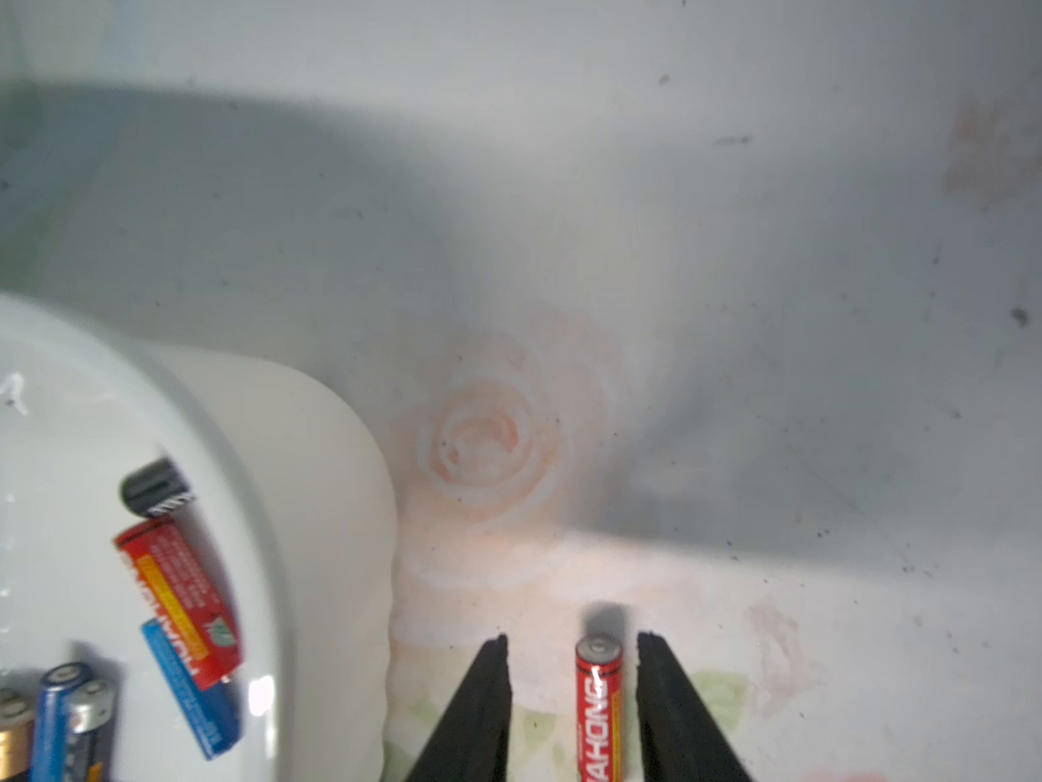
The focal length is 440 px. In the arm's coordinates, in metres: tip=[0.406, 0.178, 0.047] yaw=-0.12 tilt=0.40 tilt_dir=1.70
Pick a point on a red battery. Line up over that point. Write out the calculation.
Red battery: at (597, 704)
Spot straight below the gripper: (571, 578)
Error right in the picture ≈ 0.008 m
Error up in the picture ≈ -0.027 m
Picture right, in the arm's axes = (cos(yaw), sin(yaw)) = (cos(-0.12), sin(-0.12)) = (0.993, -0.120)
Picture up, in the arm's axes = (-sin(yaw), cos(yaw)) = (0.120, 0.993)
Move = error right * picture right + error up * picture up = 0.008 * (0.993, -0.120) + (-0.027) * (0.120, 0.993) = (0.005, -0.028) m
Target = tip + move = (0.406, 0.178) + (0.005, -0.028) = (0.411, 0.150) m
Distance to move = sqrt(0.005^2 + (-0.028)^2) = 0.028 m
Lined up already (within 0.02 m)? 0.028 >= 0.02, so no
